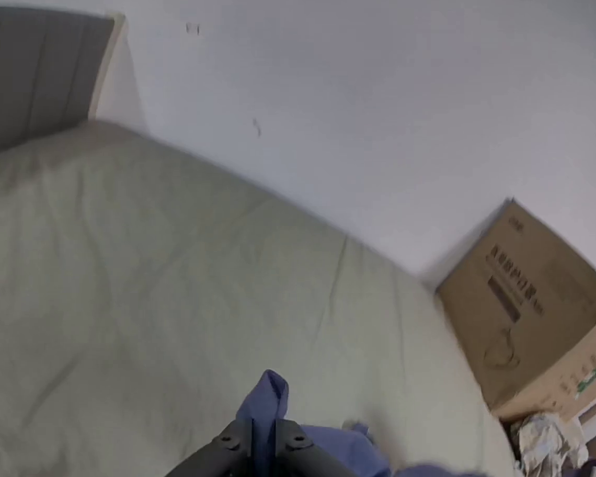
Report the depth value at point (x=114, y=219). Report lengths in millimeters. roughly 468 millimeters
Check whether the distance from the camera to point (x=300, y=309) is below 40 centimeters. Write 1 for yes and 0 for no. 0
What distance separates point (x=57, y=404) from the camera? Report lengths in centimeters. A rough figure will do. roughly 19 centimeters
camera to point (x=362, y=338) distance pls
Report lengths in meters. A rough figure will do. roughly 0.57 meters
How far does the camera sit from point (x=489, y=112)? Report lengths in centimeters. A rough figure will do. roughly 84 centimeters
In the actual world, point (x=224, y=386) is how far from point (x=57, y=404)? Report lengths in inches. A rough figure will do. roughly 8 inches
